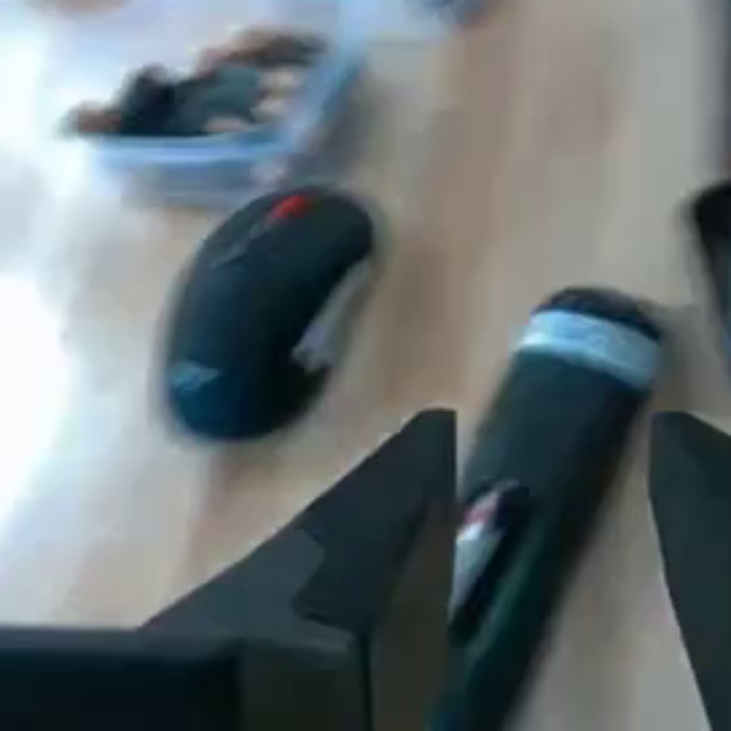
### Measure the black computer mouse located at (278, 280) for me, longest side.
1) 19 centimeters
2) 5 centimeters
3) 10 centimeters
3

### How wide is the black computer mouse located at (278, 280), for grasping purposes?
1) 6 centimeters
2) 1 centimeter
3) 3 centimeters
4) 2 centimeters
1

